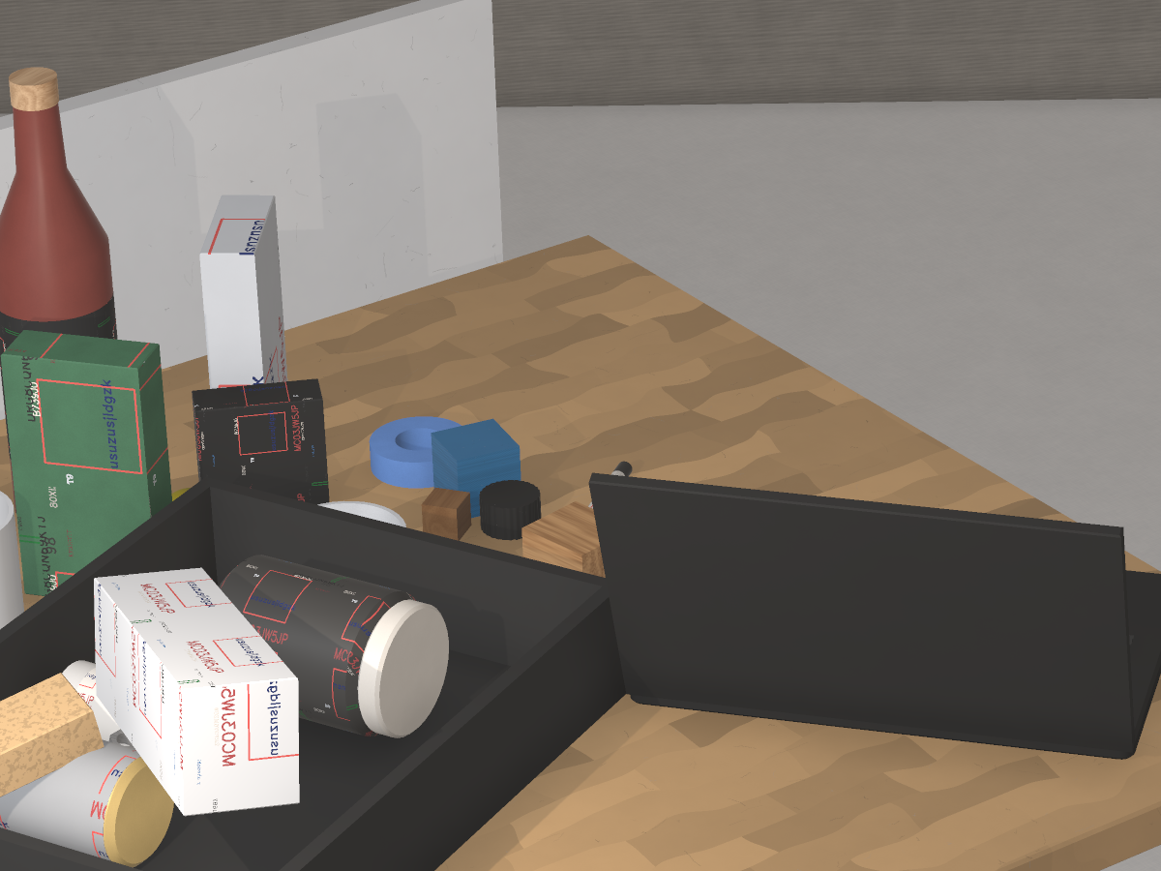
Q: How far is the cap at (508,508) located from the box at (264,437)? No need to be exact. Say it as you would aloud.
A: seventeen centimetres
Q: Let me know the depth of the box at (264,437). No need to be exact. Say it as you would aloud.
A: two hundred ninety-one centimetres
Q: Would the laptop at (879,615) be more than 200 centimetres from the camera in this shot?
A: yes
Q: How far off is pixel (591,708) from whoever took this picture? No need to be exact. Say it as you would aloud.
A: two hundred sixty-eight centimetres
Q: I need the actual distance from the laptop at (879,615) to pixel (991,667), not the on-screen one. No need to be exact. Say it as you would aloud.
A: seven centimetres
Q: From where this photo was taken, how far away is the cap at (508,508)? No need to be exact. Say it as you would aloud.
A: two hundred eighty-eight centimetres
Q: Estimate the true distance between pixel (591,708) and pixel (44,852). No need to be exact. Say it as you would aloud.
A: thirty-nine centimetres
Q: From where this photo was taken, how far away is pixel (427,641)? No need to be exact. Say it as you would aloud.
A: two hundred sixty-six centimetres
